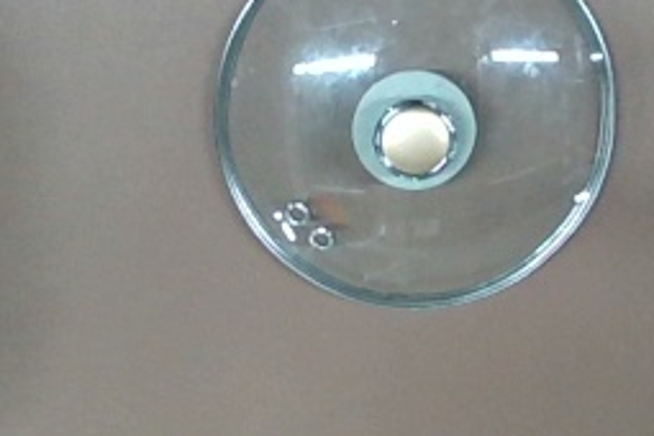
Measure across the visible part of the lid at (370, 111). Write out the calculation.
Real size ~ 23.9 cm
Edge pixels: (216, 111), (614, 111)
Apparent size = 614 - 216 = 398 px
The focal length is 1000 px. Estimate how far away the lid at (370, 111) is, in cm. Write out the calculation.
Depth = focal length * real size / apparent size = 1000 * 23.9 / 398 = 60.1 cm
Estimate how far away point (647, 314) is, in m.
0.626
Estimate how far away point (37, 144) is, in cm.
60.6
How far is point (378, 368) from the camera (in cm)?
63.5
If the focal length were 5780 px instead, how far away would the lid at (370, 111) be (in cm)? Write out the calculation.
Depth = focal length * real size / apparent size = 5780 * 23.9 / 398 = 347.1 cm
